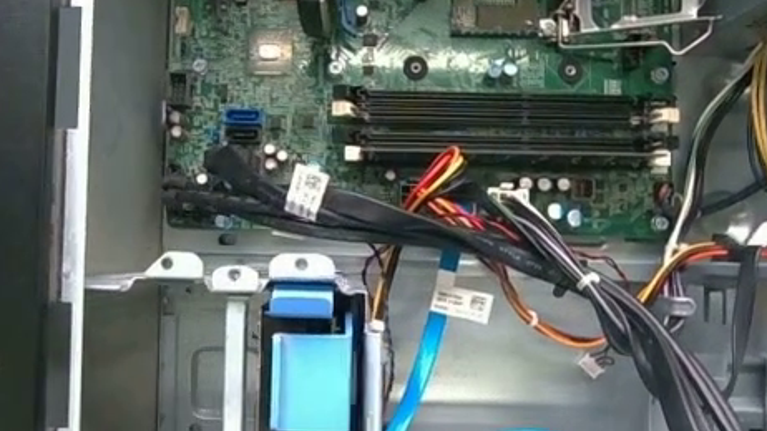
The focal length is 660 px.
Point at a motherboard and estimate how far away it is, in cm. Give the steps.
Pixel: (376, 2)
Edges: (172, 16), (653, 30)
Apparent size = sqrt((653 - 172)^2 + (30 - 16)^2) = 481 px
Physical size ≈ 22.8 cm
Depth = focal length * physical size / apparent size = 660 * 22.8 / 481 = 31.3 cm
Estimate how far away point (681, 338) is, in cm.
28.8
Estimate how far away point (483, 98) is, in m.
0.310
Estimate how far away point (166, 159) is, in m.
0.318
